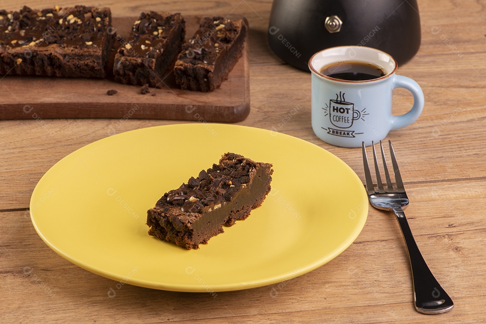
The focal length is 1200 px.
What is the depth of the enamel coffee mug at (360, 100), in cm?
90.0
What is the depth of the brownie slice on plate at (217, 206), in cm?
81.3
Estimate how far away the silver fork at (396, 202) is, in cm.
80.1
